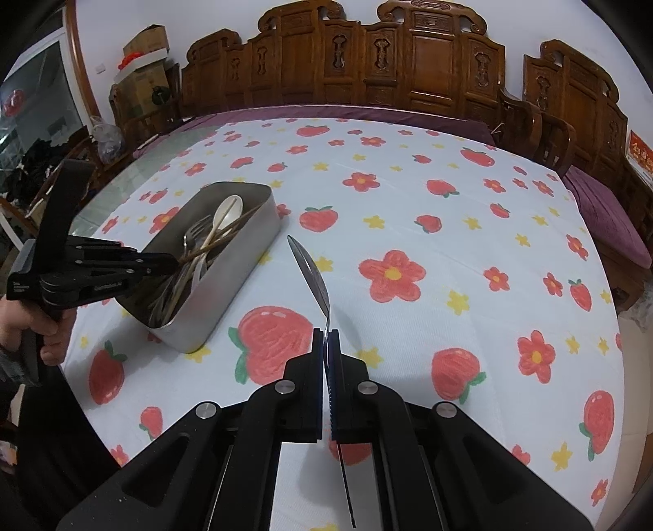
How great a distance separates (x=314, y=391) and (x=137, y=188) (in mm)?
708

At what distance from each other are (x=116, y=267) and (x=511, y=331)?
36.9 centimetres

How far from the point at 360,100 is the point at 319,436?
133.7 centimetres

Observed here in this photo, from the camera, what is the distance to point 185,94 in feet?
4.410

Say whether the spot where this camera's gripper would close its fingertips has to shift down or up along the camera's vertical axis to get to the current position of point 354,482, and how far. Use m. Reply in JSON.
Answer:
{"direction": "down", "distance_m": 0.118}

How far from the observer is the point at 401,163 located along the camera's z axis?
397 mm

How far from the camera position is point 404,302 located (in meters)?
0.233

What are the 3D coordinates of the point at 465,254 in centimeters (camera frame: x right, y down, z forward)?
(16.4, -2.5, 26.2)

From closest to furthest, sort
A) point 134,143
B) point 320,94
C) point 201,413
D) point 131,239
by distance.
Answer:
point 201,413, point 131,239, point 320,94, point 134,143

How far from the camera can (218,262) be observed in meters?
0.218

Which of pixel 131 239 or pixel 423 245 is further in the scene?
pixel 131 239

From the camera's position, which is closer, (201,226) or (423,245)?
(423,245)

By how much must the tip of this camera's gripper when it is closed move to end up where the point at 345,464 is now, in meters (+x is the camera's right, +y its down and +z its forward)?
(0.014, 0.106, 0.021)

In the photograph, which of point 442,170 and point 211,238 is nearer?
point 211,238

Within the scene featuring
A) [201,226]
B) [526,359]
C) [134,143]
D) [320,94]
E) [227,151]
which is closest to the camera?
[526,359]

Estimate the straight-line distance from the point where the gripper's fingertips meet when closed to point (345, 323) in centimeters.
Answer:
9.9

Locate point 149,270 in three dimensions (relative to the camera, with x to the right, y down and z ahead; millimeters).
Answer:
(-165, -5, 195)

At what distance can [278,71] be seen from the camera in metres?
1.065

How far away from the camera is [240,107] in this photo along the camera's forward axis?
1.285m

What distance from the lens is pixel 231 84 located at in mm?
1201

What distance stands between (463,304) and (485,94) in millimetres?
1157

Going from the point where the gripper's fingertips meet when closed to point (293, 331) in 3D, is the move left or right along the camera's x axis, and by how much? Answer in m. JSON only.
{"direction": "left", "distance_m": 0.030}

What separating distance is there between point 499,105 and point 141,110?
2.241 m

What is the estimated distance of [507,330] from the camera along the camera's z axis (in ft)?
0.651

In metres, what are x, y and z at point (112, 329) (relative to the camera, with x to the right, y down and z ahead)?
(-0.284, 0.071, 0.241)

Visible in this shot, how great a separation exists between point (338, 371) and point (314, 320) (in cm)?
14.5

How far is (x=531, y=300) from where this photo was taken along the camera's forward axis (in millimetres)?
212
